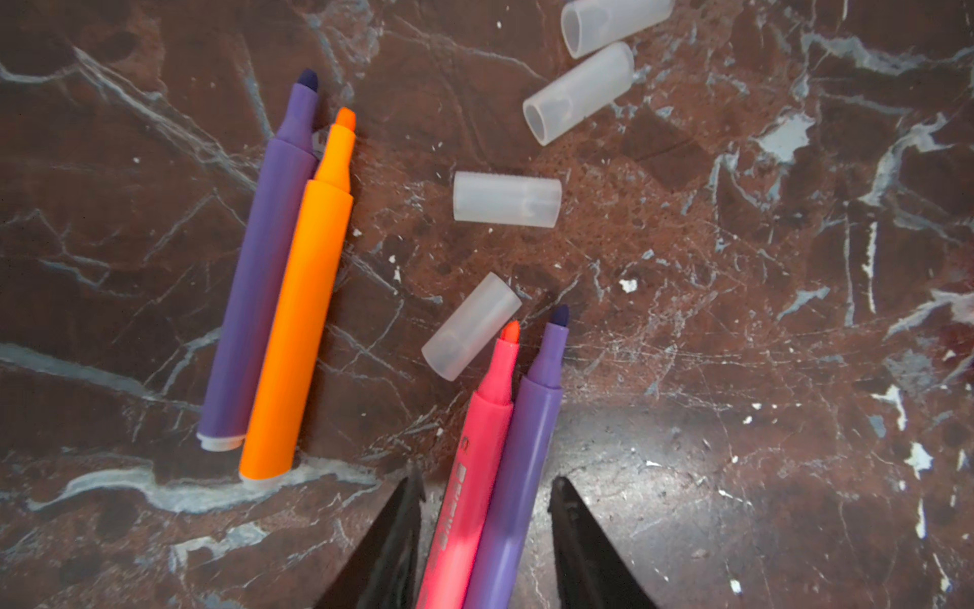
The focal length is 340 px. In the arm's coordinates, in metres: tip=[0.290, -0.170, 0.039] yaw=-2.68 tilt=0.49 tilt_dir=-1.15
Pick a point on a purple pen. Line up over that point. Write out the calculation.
Purple pen: at (531, 438)
Spot straight below the gripper: (481, 468)
Offset right in the image ≈ 0.017 m
Offset up in the image ≈ 0.009 m
Image right, in the arm's axes = (cos(yaw), sin(yaw)) = (cos(-2.68), sin(-2.68)) = (-0.895, -0.445)
Image up, in the arm's axes = (-sin(yaw), cos(yaw)) = (0.445, -0.895)
Move = offset right × image right + offset up × image up = 0.017 × (-0.895, -0.445) + 0.009 × (0.445, -0.895) = (-0.011, -0.016) m
Target = tip + move = (0.290, -0.170) + (-0.011, -0.016) = (0.279, -0.186) m
Distance to move = √((-0.011)² + (-0.016)²) = 0.019 m
Lined up before the move (within 0.02 m)? 0.019 < 0.02, so yes
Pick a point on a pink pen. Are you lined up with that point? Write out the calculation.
Pink pen: at (485, 421)
Spot straight below the gripper: (481, 468)
Offset right in the image ≈ 0.001 m
Offset up in the image ≈ 0.014 m
Image right, in the arm's axes = (cos(yaw), sin(yaw)) = (cos(-2.68), sin(-2.68)) = (-0.895, -0.445)
Image up, in the arm's axes = (-sin(yaw), cos(yaw)) = (0.445, -0.895)
Move = offset right × image right + offset up × image up = 0.001 × (-0.895, -0.445) + 0.014 × (0.445, -0.895) = (0.005, -0.013) m
Target = tip + move = (0.290, -0.170) + (0.005, -0.013) = (0.295, -0.183) m
Distance to move = √(0.005² + (-0.013)²) = 0.014 m
Lined up (within 0.02 m)? 0.014 < 0.02, so yes
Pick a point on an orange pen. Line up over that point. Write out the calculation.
Orange pen: at (301, 295)
Spot straight below the gripper: (481, 468)
Offset right in the image ≈ -0.059 m
Offset up in the image ≈ 0.054 m
Image right, in the arm's axes = (cos(yaw), sin(yaw)) = (cos(-2.68), sin(-2.68)) = (-0.895, -0.445)
Image up, in the arm's axes = (-sin(yaw), cos(yaw)) = (0.445, -0.895)
Move = offset right × image right + offset up × image up = -0.059 × (-0.895, -0.445) + 0.054 × (0.445, -0.895) = (0.077, -0.022) m
Target = tip + move = (0.290, -0.170) + (0.077, -0.022) = (0.367, -0.192) m
Distance to move = √(0.077² + (-0.022)²) = 0.080 m
Lined up before the move (within 0.02 m)? 0.080 ≥ 0.02, so no
